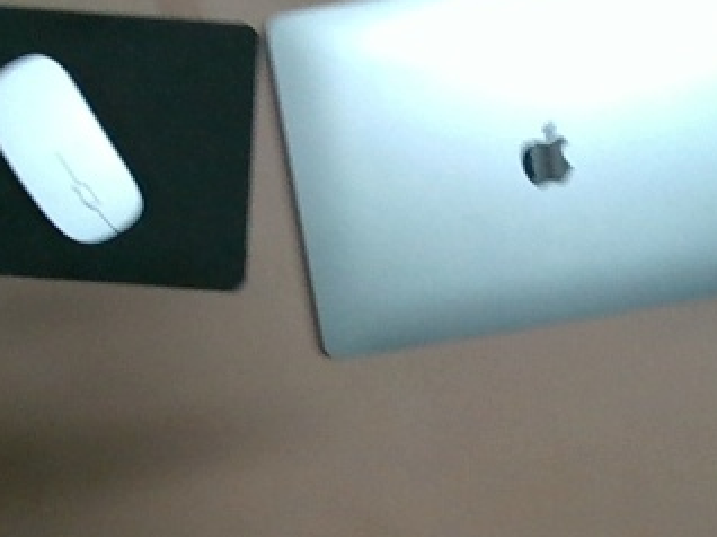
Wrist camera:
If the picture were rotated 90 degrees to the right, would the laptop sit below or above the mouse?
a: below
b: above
a
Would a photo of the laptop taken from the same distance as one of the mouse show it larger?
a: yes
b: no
a
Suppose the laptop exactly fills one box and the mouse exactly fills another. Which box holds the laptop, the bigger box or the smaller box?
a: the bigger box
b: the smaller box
a
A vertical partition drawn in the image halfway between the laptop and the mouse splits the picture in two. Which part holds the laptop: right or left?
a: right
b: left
a
